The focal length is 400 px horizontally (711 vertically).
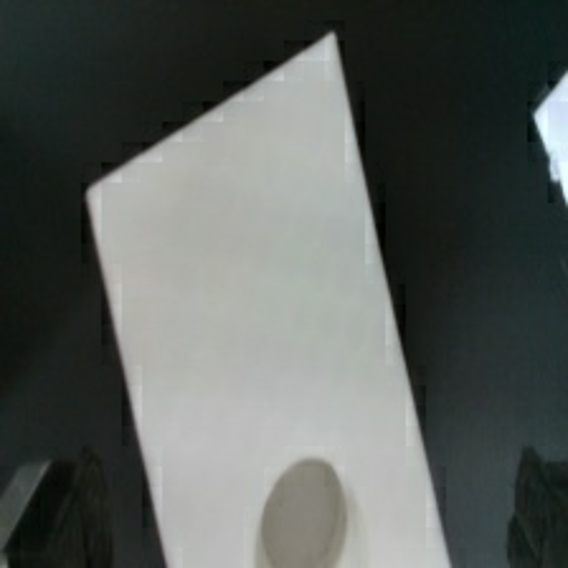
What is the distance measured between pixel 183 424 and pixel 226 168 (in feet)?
0.12

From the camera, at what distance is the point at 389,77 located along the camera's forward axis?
0.413 feet

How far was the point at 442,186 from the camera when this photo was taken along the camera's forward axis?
0.13 meters

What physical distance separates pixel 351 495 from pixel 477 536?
5.4cm

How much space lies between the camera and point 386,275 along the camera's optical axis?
0.12 m

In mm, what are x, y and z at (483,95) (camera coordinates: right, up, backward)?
(62, 33, -128)

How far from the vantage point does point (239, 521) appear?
9.6 cm

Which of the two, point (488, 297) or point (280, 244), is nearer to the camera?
point (280, 244)

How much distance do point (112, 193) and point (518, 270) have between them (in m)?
0.12

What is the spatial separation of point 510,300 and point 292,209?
78mm

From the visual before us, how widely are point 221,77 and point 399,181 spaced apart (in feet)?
0.19

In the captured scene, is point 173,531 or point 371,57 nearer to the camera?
point 173,531

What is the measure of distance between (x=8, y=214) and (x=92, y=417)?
41 millimetres

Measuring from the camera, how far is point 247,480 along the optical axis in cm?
9.6

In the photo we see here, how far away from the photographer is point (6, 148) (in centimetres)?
11.6

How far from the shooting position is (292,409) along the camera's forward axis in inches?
3.80

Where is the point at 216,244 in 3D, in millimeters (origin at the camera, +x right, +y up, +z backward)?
(-17, 5, -94)

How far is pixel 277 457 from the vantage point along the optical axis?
97 mm

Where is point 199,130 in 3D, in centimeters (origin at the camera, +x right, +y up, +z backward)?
(-2.1, 1.9, -9.2)

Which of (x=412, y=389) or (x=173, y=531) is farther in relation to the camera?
(x=412, y=389)

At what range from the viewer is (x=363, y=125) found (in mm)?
125
